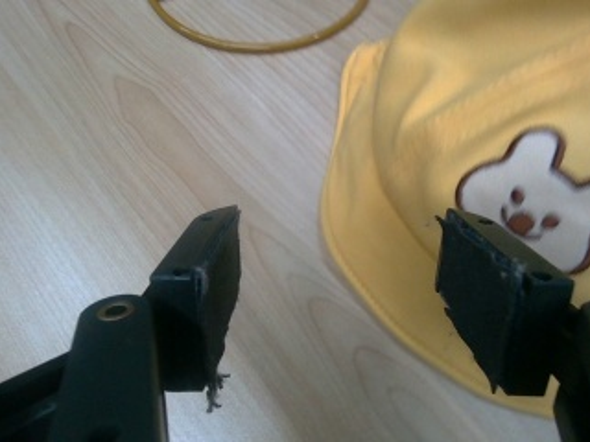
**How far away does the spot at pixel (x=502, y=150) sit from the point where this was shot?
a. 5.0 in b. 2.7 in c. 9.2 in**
a

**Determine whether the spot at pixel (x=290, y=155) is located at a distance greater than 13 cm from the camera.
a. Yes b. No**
a

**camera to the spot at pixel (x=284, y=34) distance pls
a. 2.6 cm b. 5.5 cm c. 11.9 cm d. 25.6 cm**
d

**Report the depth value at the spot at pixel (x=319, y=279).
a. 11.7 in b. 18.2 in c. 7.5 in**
c

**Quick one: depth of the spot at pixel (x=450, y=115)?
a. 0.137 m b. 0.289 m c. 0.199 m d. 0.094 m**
a

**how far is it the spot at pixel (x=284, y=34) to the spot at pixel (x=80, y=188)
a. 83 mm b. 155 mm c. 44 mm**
b

